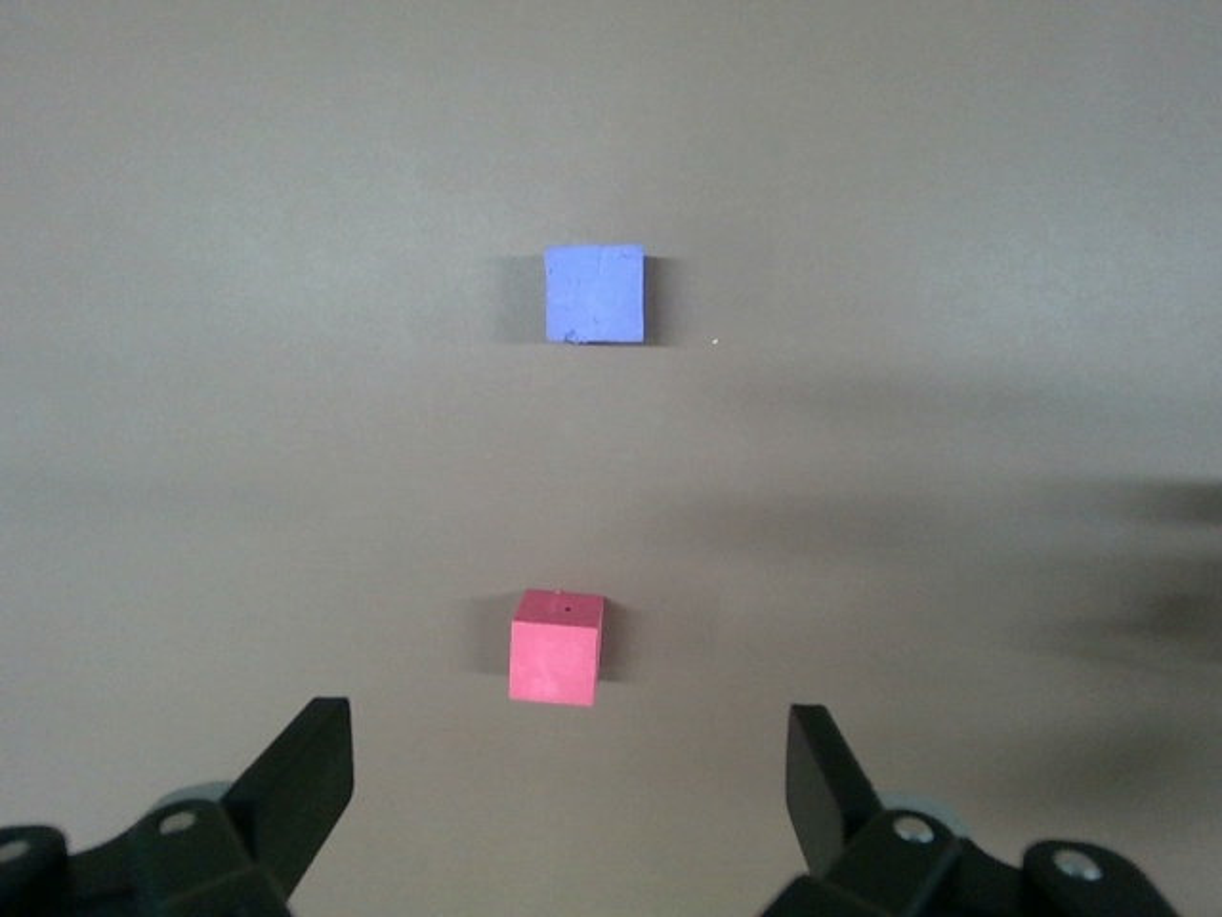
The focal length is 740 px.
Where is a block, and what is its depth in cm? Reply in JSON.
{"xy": [596, 281], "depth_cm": 46.3}
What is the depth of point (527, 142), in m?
0.500
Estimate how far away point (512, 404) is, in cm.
53.7
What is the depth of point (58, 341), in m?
0.542
